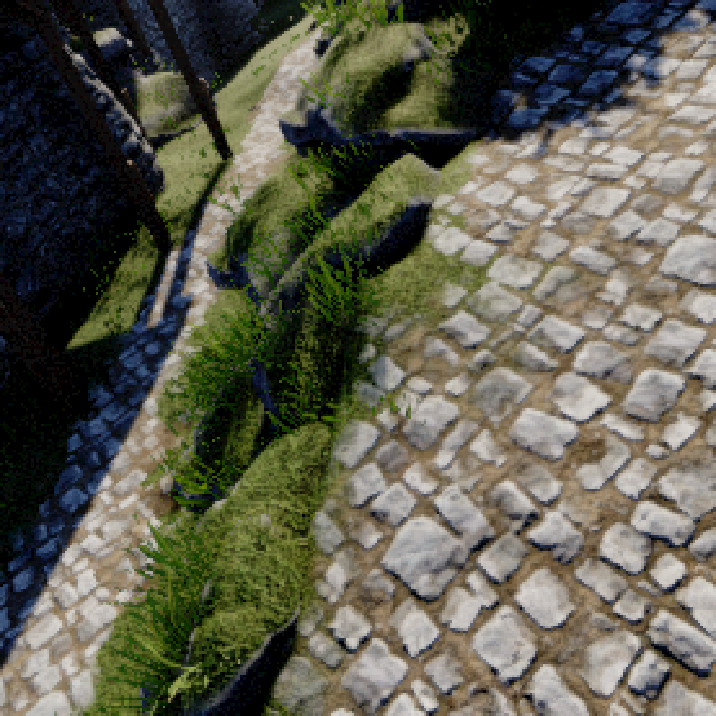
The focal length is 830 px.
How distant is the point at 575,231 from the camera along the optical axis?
21.0 ft

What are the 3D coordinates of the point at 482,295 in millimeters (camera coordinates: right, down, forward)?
(969, -485, 6314)

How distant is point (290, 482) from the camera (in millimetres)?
6010

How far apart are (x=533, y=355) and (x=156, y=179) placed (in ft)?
40.6

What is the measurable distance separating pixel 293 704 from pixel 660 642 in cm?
210

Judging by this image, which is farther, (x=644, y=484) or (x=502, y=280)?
(x=502, y=280)

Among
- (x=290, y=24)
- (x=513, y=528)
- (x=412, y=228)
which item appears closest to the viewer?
(x=513, y=528)

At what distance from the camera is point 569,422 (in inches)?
209

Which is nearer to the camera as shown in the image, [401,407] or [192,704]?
[192,704]

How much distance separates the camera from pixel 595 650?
4365 millimetres

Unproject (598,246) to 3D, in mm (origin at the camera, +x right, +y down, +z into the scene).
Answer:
(1843, -854, 6197)

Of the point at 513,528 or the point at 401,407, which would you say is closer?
the point at 513,528

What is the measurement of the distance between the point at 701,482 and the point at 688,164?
287 cm

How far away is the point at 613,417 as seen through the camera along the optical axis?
5192 millimetres

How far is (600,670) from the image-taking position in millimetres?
4293

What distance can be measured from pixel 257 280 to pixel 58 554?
12.0ft

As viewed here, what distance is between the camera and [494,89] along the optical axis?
8.55 meters

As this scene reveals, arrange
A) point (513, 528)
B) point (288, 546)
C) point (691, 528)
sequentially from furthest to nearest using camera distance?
point (288, 546), point (513, 528), point (691, 528)

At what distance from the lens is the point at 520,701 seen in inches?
172

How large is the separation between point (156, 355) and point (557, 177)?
678 cm

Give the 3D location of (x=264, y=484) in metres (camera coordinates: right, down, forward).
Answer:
(-0.67, 0.92, 6.13)

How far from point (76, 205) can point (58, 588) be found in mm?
8041

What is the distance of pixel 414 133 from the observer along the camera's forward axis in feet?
27.8
